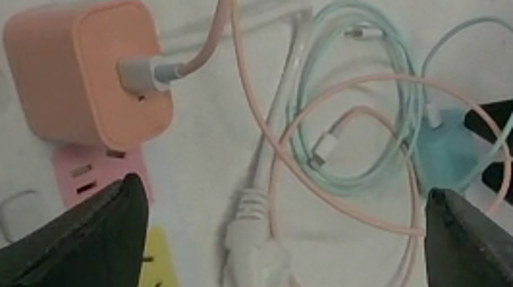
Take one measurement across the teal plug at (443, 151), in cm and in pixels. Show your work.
Real span: about 4.0 cm
Opposite edges: (414, 155), (480, 148)
Span in pixels = sqrt((480 - 414)^2 + (155 - 148)^2) = 66 px
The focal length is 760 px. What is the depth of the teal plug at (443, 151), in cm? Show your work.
Distance = focal length * real span / span in pixels = 760 * 4.0 / 66 = 46.1 cm
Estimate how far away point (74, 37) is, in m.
0.20
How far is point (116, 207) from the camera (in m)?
0.13
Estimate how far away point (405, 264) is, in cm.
46.4
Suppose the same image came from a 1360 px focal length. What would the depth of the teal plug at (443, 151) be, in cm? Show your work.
Distance = focal length * real span / span in pixels = 1360 * 4.0 / 66 = 82.4 cm
